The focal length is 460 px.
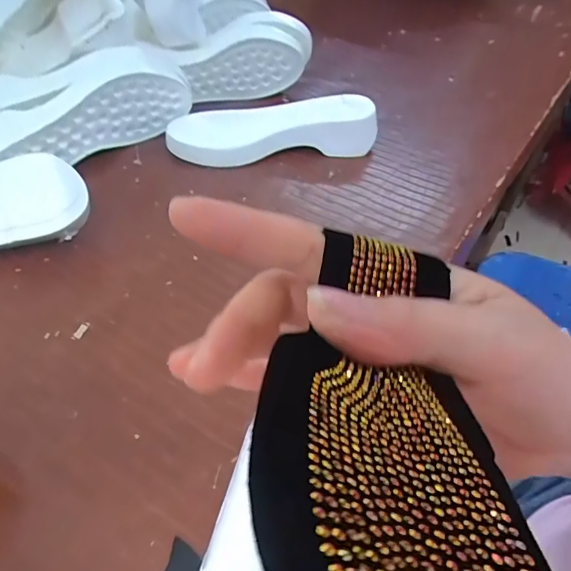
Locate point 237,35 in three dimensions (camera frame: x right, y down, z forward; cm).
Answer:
(-6.0, -31.0, 56.5)

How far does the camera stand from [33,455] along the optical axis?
1.000ft

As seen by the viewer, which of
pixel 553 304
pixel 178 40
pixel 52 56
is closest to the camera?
pixel 52 56

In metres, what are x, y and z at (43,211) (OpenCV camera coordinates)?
(-0.212, -0.065, 0.400)

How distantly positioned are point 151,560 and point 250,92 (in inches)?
21.70

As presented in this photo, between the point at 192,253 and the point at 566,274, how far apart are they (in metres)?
1.189

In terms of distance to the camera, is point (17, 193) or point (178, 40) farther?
point (178, 40)

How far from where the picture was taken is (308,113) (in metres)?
0.579

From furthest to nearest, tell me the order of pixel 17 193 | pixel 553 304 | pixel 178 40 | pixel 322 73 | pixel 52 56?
pixel 553 304, pixel 322 73, pixel 178 40, pixel 52 56, pixel 17 193

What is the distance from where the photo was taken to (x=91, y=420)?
0.322m

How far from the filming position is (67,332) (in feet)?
1.221

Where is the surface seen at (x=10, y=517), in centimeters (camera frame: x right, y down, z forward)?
(-16.9, 14.3, 28.1)

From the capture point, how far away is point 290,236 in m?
0.147

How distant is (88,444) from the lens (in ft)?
1.018

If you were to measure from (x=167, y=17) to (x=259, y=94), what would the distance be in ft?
0.482

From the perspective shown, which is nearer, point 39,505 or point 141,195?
point 39,505

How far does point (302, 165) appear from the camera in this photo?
0.534m

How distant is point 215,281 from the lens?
41.9cm

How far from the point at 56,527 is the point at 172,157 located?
38.9cm

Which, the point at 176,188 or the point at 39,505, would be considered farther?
the point at 176,188

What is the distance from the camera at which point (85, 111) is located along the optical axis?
47.5 cm

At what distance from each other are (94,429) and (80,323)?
9.9 centimetres
